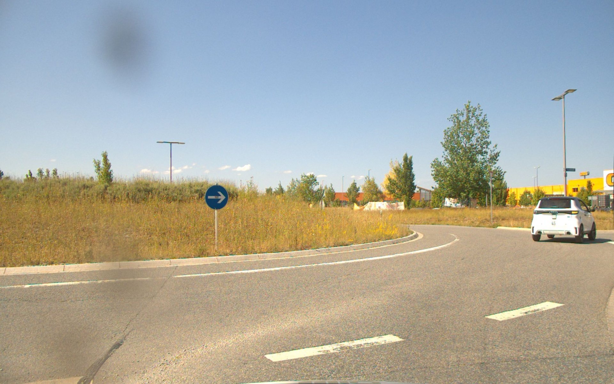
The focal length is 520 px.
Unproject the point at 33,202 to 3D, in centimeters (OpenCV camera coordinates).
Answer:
(-823, 39, 1524)

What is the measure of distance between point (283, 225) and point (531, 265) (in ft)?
23.2

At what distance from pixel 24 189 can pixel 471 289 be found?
51.2 ft

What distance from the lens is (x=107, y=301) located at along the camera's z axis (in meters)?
7.27

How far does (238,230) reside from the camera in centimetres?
1475

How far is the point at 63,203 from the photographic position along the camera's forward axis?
49.2ft

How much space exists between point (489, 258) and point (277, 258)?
16.0 ft

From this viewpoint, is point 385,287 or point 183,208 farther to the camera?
point 183,208

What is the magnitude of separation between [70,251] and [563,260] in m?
10.7

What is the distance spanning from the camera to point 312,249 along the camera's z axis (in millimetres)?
12840

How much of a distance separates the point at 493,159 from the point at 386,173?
26.1 metres

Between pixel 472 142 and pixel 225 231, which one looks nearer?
pixel 225 231

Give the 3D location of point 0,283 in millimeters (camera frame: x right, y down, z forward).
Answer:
(-5240, 1516, 8679)

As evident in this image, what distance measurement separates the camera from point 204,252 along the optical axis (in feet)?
40.3

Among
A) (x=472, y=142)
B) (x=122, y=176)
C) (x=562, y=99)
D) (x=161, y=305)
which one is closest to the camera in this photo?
(x=161, y=305)

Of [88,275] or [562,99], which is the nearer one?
[88,275]

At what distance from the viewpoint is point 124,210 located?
1542 centimetres

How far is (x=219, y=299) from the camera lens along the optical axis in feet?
24.2

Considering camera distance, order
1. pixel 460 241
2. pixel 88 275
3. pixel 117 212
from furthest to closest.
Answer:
pixel 460 241 → pixel 117 212 → pixel 88 275

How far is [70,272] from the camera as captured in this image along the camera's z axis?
31.9 ft

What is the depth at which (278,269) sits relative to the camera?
1001 centimetres

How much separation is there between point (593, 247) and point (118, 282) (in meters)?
12.8

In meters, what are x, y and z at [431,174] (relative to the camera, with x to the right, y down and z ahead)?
(12.27, -1.45, 53.20)
